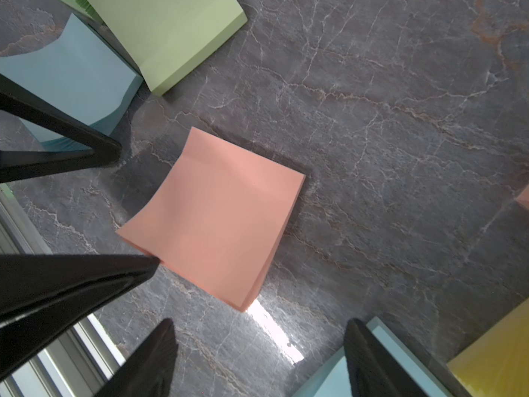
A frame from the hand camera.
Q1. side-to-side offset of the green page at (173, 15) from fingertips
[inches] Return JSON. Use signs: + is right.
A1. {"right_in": -2.2}

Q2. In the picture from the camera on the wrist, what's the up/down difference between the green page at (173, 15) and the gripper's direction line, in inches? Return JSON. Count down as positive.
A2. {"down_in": -4.3}

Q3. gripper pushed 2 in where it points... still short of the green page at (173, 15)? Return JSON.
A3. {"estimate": true}

